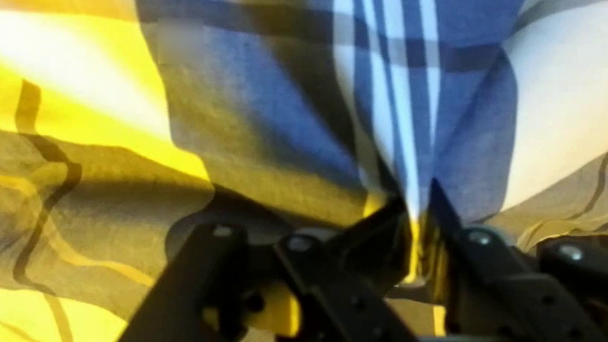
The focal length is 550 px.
### is point (563, 307) more distant from the lens than point (289, 241)
no

### What's the length of the vector from point (508, 256) to point (340, 334)? (Unit: cm) Number only.
4.8

### depth from camera for point (604, 311)
(Unit: cm) Number only.
11.1

